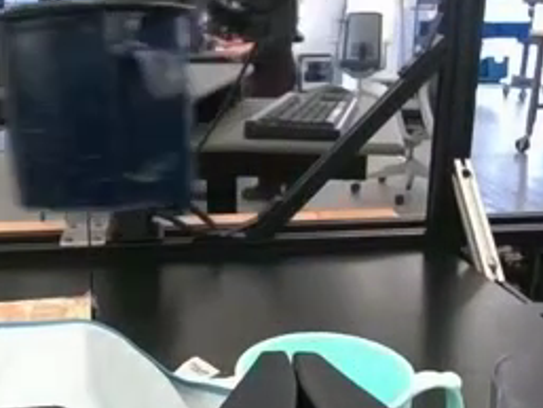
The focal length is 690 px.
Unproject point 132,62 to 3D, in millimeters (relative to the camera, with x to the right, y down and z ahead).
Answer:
(-61, -61, 300)

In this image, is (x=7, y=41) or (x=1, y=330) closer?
(x=7, y=41)

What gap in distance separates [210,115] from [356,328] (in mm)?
712

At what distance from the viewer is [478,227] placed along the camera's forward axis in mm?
756

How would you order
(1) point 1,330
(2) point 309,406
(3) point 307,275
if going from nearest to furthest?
(2) point 309,406, (1) point 1,330, (3) point 307,275

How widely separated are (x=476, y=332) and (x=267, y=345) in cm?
29.5

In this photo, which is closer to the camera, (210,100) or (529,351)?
(529,351)

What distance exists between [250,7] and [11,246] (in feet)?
1.48

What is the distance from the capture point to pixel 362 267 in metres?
0.73

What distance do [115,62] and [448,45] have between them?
55.1 centimetres

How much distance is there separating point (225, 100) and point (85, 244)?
23.15 inches

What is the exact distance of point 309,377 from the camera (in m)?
0.09

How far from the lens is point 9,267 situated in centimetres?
70.4

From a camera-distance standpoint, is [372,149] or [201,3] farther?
[372,149]

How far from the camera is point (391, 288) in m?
0.68

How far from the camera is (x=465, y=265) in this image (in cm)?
74.9

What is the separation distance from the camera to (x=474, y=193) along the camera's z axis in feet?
2.56

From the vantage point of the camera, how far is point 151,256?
0.75m

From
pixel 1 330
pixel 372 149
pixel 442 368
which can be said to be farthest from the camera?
pixel 372 149

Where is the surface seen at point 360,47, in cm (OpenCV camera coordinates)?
(51.5, -91.4, 418.2)

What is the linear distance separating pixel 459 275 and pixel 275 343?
0.41m

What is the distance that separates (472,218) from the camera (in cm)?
76.4

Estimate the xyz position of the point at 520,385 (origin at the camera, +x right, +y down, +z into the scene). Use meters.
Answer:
(0.132, 0.097, 0.365)
